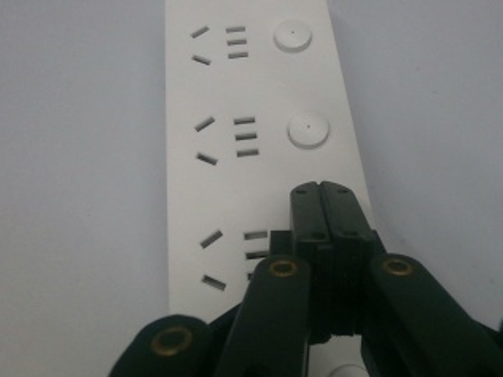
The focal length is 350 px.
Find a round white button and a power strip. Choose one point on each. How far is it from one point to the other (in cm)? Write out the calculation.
Round white button: pixel (292, 32), depth ≈ 13.4 cm
Power strip: pixel (261, 139), depth ≈ 12.0 cm
Gap across the image ≈ 4.5 cm
Depth gap = 13.4 - 12.0 = 1.4 cm
Distance = √(gap across the image² + depth gap²) = √(4.5² + 1.4²) = 4.7 cm
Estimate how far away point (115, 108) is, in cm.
16.0
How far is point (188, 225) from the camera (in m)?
0.111
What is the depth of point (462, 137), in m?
0.156
